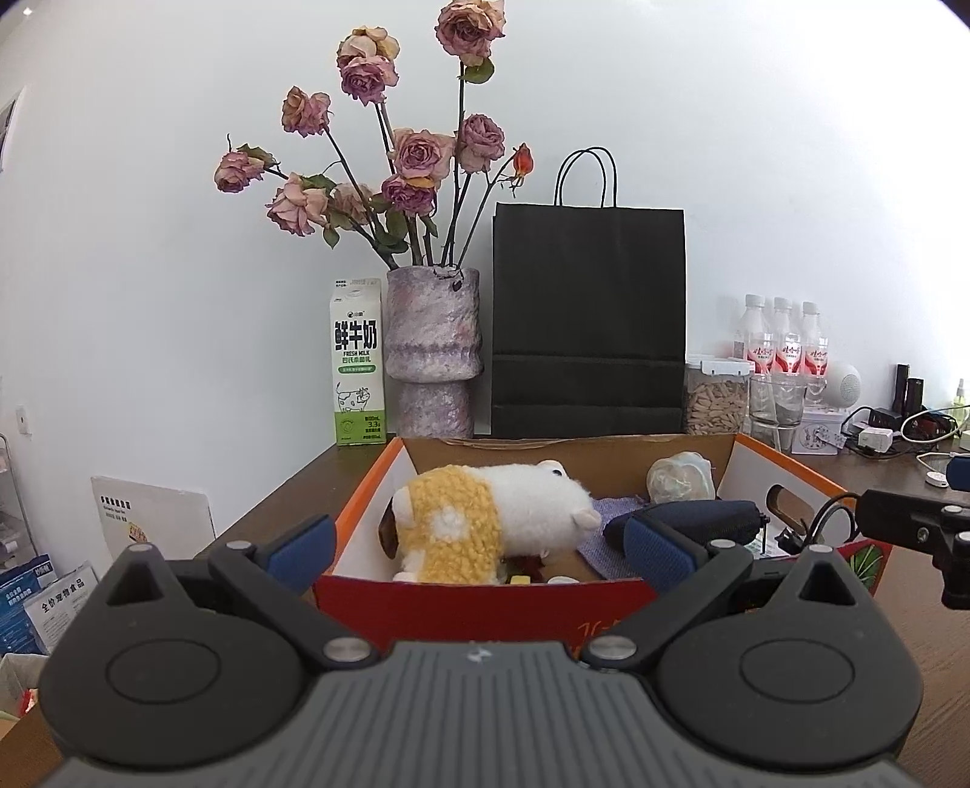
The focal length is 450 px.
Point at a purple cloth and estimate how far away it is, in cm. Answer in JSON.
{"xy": [600, 554], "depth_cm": 31.5}
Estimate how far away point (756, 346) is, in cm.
59.7
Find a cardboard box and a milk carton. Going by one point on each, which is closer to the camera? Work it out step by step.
Cardboard box: pixel (364, 516), depth ≈ 25.5 cm
Milk carton: pixel (358, 364), depth ≈ 60.6 cm
Compare the depths: 25.5 < 60.6
Answer: cardboard box
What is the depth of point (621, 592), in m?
0.174
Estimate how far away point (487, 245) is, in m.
0.637
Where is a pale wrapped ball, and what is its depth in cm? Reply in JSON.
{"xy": [679, 479], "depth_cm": 34.1}
